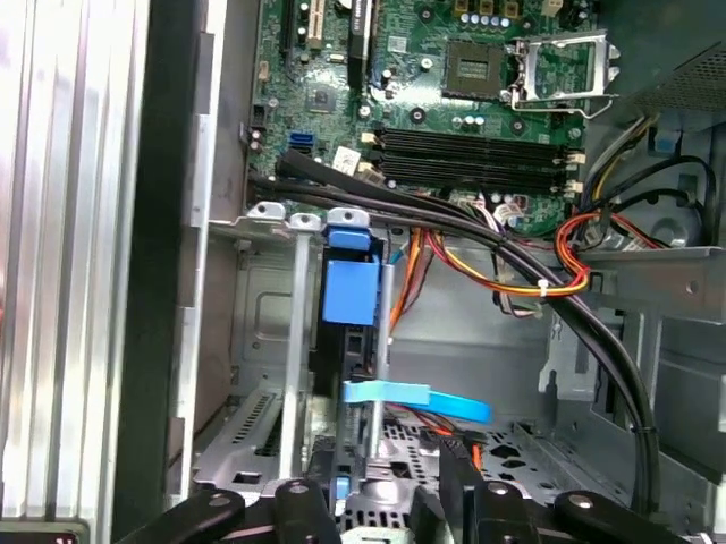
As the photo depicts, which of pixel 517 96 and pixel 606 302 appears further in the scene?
pixel 517 96

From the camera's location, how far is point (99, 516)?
345 mm

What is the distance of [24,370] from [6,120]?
7.50 inches

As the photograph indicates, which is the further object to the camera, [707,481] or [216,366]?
[216,366]

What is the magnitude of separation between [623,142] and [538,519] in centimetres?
30.3

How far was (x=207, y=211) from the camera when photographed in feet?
0.580

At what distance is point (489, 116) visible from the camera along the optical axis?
329 millimetres

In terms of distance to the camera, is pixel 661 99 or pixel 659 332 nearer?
pixel 659 332

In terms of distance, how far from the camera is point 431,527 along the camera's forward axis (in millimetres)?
164

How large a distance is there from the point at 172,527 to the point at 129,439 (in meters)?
0.093

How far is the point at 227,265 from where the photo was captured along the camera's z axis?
0.307 metres

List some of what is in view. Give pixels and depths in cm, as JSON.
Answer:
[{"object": "disk", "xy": [348, 297], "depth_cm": 18.8}, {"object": "motherboard", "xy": [454, 79], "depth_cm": 32.6}]

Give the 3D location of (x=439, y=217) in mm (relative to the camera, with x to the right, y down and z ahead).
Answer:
(45, -35, 263)

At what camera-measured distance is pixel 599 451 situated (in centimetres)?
28.2

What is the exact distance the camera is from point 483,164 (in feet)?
1.067

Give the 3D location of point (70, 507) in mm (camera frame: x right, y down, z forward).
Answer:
(-227, 179, 344)

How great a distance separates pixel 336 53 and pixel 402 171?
0.326 ft

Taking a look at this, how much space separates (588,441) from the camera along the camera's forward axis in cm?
29.6
